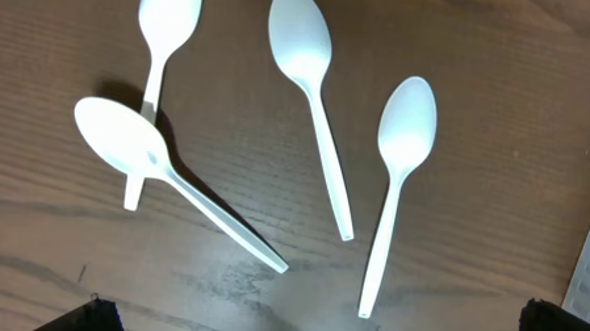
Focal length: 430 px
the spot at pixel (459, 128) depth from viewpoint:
27.7 centimeters.
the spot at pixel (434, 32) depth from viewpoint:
26.9 centimeters.
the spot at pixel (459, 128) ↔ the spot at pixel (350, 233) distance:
10.1 centimeters.
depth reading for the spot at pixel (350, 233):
28.9 centimeters.
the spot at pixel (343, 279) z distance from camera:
29.6 centimeters.
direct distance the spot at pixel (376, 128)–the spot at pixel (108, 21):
18.3 centimeters.
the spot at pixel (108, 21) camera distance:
27.5 centimeters.
